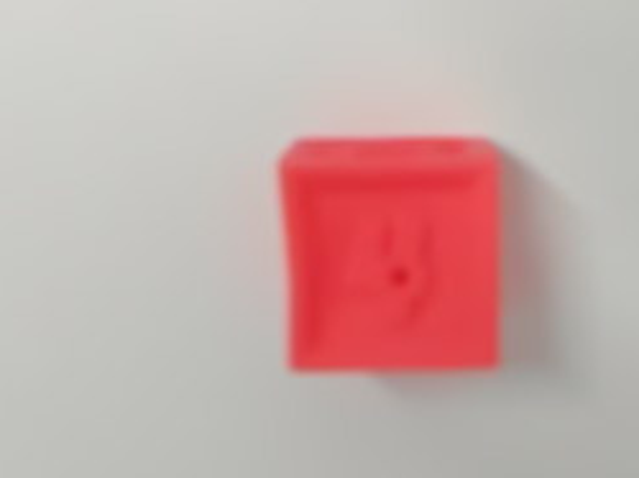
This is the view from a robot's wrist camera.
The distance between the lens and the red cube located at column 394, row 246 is 12.6 inches.
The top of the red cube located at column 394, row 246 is 2.0 inches above the table.
